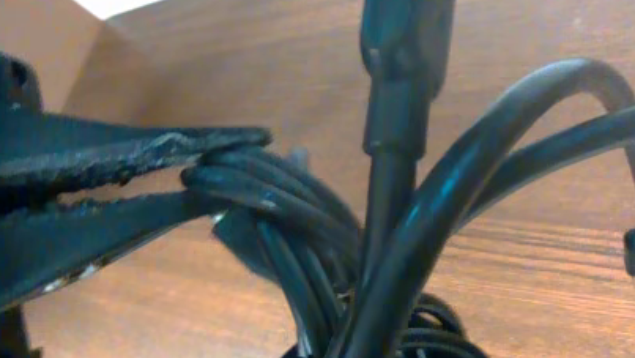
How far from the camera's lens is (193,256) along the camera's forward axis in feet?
1.983

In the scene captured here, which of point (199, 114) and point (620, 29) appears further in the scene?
point (199, 114)

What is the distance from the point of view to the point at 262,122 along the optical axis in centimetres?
63.7

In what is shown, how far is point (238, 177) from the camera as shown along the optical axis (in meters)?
0.125

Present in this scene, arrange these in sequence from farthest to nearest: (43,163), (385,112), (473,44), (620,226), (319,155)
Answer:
(319,155)
(473,44)
(620,226)
(43,163)
(385,112)

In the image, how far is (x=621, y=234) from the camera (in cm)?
34.5

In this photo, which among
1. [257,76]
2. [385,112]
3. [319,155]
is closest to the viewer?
[385,112]

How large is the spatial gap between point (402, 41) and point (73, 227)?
0.084m

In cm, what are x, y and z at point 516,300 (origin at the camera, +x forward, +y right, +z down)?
(36.9, 14.9, 9.1)

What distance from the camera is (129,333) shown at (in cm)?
61.3

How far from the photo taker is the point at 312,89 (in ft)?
1.997

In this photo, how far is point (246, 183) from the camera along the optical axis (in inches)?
4.85

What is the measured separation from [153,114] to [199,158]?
0.706 metres

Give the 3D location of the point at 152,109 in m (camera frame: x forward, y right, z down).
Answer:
(0.809, -0.252, -0.105)

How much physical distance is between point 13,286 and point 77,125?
0.038 metres

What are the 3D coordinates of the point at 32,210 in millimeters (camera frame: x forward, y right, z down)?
(120, -64, 7)

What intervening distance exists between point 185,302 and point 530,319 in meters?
0.379

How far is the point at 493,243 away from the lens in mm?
398

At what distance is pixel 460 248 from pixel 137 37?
0.755m

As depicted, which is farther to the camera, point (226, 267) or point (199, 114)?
point (199, 114)

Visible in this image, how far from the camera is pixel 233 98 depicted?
0.695 m

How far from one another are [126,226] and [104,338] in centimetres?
58.9

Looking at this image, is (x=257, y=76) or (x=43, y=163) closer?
(x=43, y=163)
